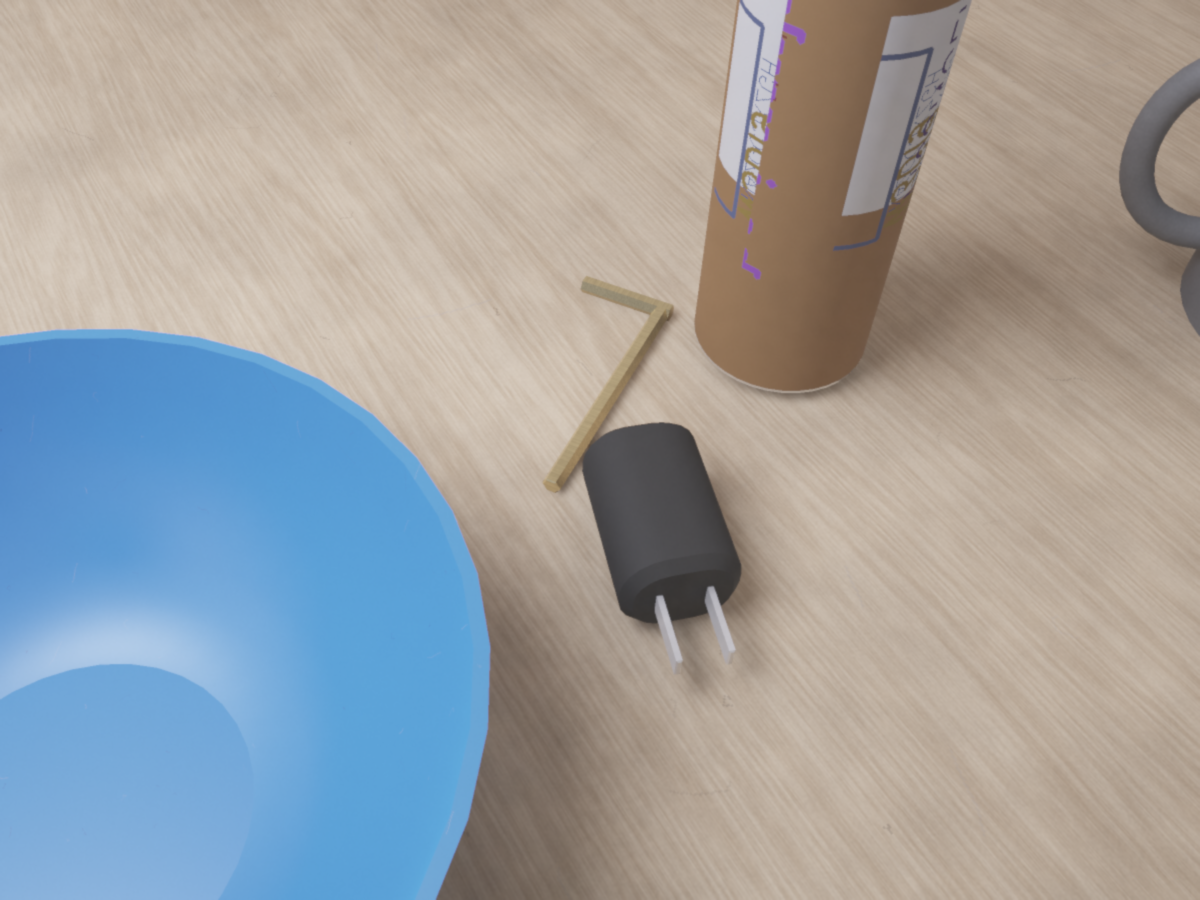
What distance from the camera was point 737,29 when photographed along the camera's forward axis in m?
0.26

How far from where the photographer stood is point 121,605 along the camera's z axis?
0.856 ft

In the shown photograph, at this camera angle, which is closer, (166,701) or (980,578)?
(166,701)

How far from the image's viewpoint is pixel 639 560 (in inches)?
10.00

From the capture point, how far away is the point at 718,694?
0.26m

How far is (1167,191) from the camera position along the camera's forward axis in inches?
15.53

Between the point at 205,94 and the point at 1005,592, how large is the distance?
33.9 cm

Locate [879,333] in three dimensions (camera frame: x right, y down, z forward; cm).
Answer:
(8.9, -3.7, 34.2)

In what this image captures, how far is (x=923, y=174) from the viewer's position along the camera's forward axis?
15.62 inches

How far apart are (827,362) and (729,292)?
3.6 cm

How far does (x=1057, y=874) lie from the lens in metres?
0.23

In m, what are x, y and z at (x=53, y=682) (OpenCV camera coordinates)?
(-0.128, 0.054, 0.252)

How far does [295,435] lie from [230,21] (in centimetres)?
28.4

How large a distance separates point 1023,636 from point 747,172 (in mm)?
136

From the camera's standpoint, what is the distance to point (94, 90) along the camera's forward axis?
0.41 m

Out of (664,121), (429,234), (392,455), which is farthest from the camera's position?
(664,121)

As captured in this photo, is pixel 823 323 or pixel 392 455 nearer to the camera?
pixel 392 455
